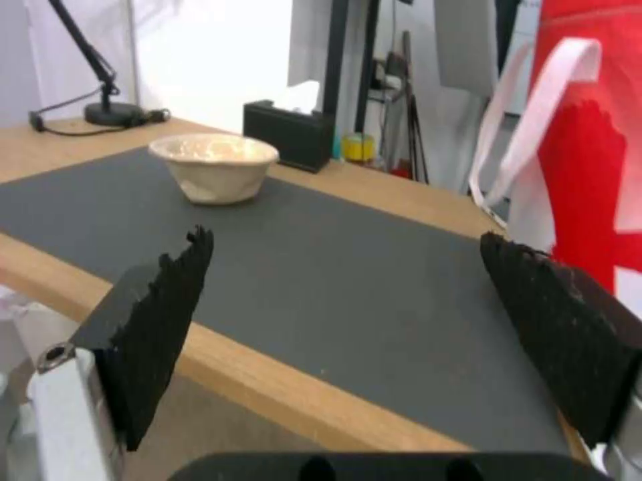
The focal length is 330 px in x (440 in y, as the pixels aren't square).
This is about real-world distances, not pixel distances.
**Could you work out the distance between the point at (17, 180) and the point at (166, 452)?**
The actual distance between the point at (17, 180) and the point at (166, 452) is close to 86.7 centimetres.

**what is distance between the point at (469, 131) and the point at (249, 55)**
The direct distance between the point at (469, 131) and the point at (249, 55) works out to 248.1 centimetres.

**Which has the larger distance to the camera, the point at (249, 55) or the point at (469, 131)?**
Measured from the camera, the farther of the point at (249, 55) and the point at (469, 131) is the point at (469, 131).

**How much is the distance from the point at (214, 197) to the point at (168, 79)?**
The point at (214, 197) and the point at (168, 79) sit about 63.4 centimetres from each other.

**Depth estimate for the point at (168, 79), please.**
The camera depth at the point at (168, 79) is 98.2 centimetres.

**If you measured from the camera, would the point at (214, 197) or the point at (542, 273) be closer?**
Between the point at (214, 197) and the point at (542, 273), the one more in the foreground is the point at (542, 273).

